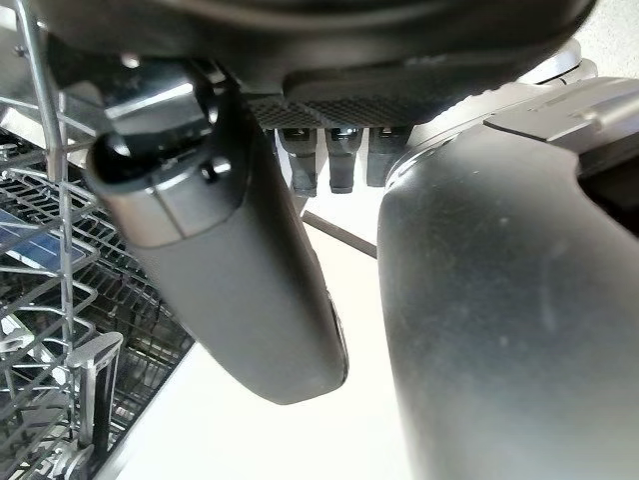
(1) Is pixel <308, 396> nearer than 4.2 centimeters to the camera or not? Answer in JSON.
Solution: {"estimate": false}
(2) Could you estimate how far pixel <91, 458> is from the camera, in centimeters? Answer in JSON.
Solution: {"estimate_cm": 23.9}
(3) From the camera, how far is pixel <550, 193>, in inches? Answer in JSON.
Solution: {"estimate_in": 2.5}
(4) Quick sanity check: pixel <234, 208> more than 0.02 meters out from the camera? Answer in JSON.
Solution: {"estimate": true}
